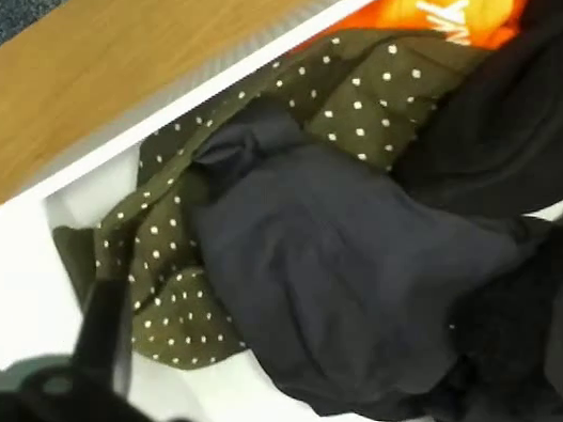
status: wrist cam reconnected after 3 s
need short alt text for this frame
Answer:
Crumpled fabrics in a white container
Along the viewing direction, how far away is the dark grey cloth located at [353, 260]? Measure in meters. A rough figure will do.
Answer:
~0.43 m
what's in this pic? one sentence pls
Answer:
Crumpled dark and polka-dot fabrics lie in a white drawer or bin, with a wood surface and some orange material at the top.
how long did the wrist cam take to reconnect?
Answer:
3 s
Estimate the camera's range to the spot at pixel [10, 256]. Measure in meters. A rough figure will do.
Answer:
~0.37 m
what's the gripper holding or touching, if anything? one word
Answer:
Unclear
